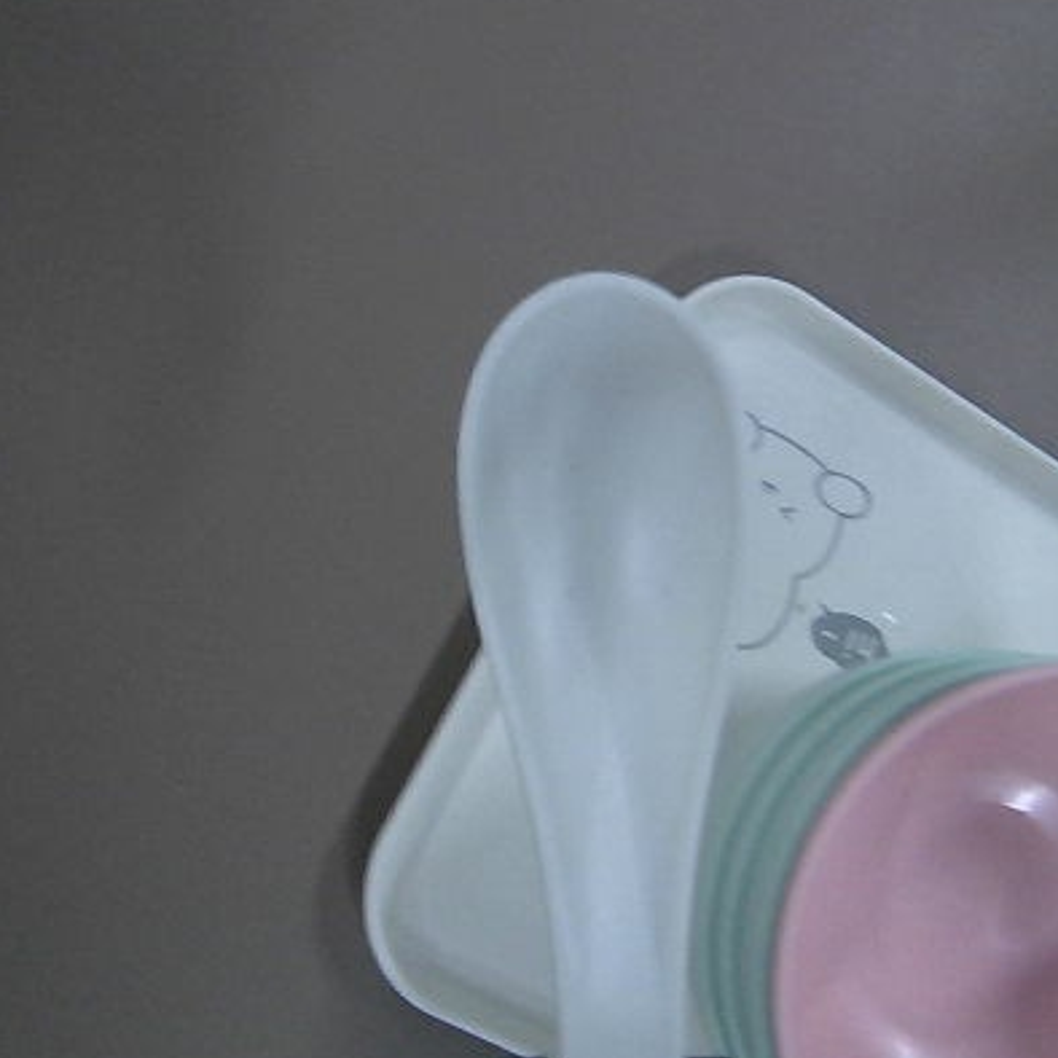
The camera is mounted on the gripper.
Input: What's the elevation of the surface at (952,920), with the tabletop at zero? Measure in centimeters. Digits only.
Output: 4
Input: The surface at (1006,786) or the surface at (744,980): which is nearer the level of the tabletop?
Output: surface at (1006,786)
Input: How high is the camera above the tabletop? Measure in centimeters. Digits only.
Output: 33
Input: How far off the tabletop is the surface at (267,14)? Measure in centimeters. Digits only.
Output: 0
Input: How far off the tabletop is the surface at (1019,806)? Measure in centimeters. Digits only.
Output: 5
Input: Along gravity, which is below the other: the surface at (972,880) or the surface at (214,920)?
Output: surface at (214,920)
